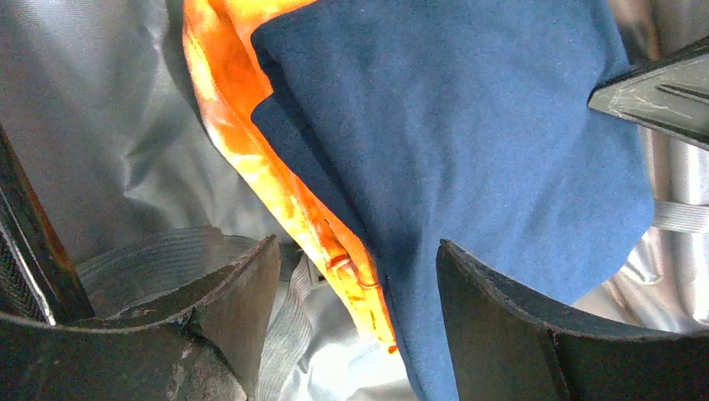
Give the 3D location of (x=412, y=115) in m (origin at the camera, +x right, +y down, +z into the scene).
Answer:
(0.023, -0.039, 0.159)

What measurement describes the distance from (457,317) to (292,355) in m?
0.116

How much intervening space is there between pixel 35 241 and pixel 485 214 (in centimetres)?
17.9

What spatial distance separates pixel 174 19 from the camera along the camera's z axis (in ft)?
0.568

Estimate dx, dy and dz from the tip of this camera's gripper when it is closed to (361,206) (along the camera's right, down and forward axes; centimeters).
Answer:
(0.2, -1.7, 0.2)

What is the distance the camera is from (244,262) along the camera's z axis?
0.364 feet

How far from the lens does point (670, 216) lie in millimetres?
288

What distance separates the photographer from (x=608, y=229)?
0.241m

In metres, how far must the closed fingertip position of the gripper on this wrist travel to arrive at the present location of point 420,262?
0.031

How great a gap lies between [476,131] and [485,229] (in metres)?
0.053

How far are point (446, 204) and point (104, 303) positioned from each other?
0.453 feet

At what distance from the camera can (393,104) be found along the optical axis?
0.154 metres

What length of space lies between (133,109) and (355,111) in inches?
4.01

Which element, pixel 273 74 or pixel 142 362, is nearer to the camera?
pixel 142 362

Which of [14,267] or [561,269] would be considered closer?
[14,267]

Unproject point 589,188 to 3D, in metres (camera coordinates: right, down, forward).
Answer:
(0.149, -0.011, 0.234)

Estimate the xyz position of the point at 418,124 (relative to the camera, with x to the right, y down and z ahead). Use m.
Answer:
(0.026, -0.036, 0.160)

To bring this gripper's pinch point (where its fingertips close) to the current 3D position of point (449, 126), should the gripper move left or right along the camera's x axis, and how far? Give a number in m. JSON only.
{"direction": "right", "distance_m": 0.043}

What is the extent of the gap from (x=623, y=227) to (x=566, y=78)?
11.1 centimetres

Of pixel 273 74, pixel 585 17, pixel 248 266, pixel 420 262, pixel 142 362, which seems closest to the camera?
pixel 142 362

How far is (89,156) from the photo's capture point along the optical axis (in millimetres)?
143

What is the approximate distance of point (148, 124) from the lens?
0.165 metres

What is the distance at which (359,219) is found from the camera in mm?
154

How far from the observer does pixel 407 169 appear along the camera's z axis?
0.521ft

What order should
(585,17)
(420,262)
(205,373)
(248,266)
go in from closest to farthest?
(205,373), (248,266), (420,262), (585,17)

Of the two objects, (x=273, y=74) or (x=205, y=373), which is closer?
(x=205, y=373)

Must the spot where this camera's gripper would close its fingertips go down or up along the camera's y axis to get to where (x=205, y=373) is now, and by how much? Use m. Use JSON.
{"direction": "down", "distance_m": 0.018}
